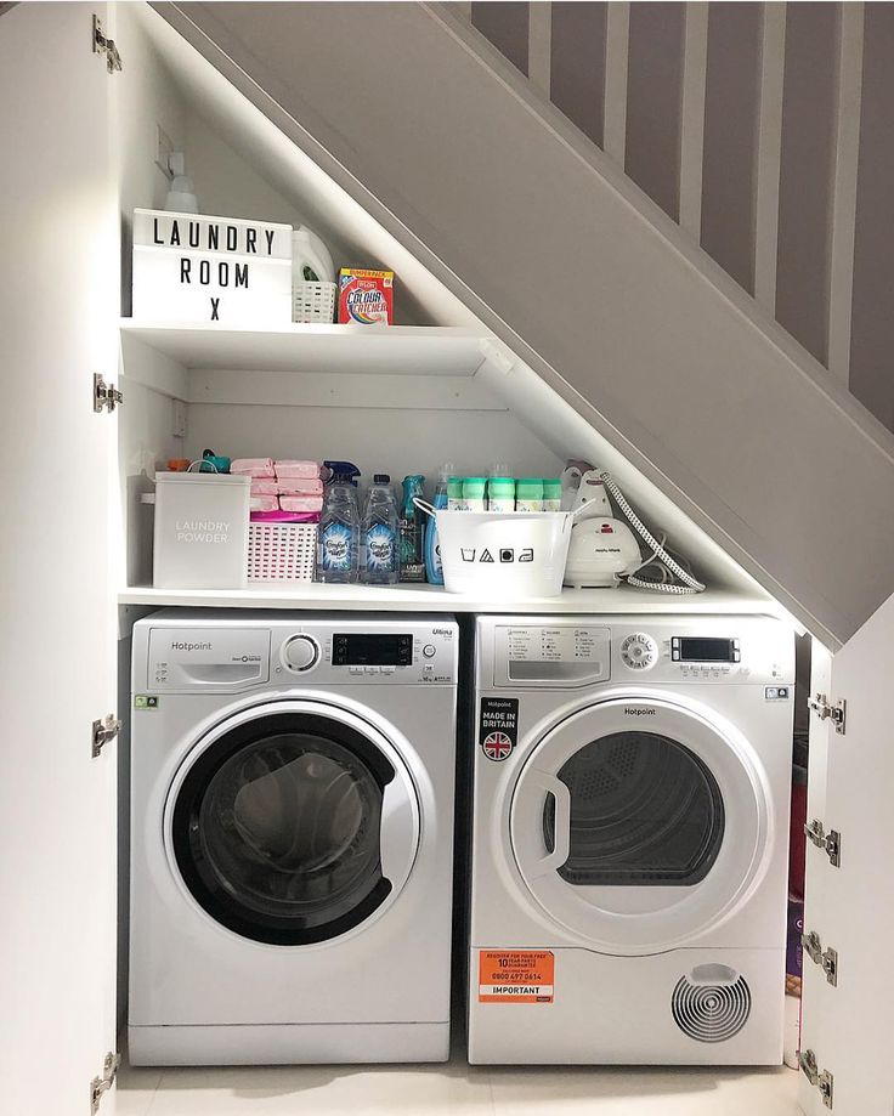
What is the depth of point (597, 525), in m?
2.279
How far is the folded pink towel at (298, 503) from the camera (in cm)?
233.0
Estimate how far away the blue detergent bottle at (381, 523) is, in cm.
234.2
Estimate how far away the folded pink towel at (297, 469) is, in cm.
231.2
